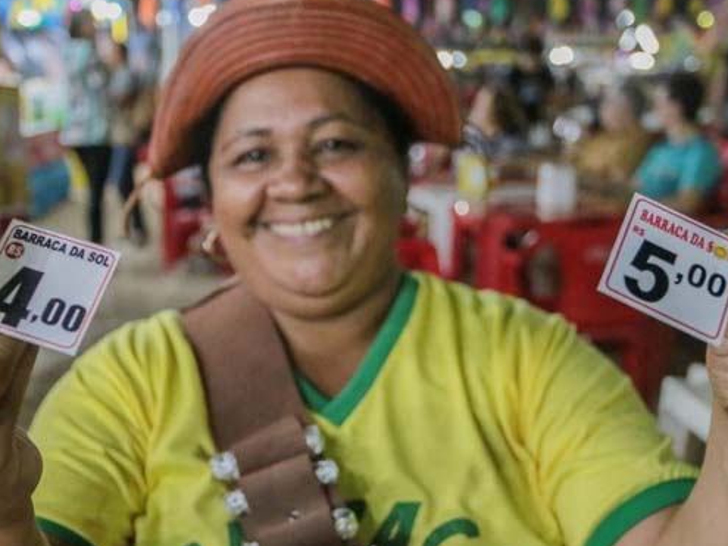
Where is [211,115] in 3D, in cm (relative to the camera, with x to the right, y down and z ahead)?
(-22, -22, 136)

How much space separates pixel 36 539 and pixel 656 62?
17.6 metres

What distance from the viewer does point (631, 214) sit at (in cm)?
91

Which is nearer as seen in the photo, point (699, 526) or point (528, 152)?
point (699, 526)

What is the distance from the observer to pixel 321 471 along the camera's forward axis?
116cm

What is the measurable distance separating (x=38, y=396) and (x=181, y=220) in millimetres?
2851

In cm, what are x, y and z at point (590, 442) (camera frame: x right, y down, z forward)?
(28, 21, 120)

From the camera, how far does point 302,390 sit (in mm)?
1289

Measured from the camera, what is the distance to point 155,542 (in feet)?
3.83

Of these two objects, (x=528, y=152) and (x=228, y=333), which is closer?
(x=228, y=333)

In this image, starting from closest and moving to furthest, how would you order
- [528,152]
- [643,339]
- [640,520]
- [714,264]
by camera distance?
[714,264] → [640,520] → [643,339] → [528,152]

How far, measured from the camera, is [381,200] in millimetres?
1309

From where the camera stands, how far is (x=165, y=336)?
4.20 feet

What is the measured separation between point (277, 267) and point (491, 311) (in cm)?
30

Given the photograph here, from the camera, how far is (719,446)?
3.31 ft

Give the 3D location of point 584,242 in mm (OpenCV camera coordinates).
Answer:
(828, -115, 3735)

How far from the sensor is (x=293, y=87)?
1285 mm

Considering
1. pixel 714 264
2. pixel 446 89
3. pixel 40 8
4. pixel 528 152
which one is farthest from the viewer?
pixel 40 8

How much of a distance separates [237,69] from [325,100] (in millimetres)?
124

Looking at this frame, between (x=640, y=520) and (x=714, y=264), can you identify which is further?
(x=640, y=520)

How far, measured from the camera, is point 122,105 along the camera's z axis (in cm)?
756

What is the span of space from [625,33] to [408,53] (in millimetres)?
16026

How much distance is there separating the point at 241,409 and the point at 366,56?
50cm
